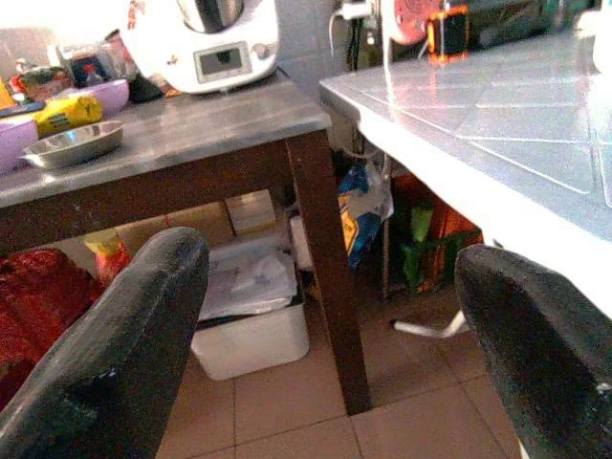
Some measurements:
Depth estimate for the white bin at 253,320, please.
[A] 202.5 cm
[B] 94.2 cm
B
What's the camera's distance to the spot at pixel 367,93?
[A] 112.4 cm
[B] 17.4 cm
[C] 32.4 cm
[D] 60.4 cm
D
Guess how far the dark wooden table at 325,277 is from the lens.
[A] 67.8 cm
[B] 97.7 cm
A
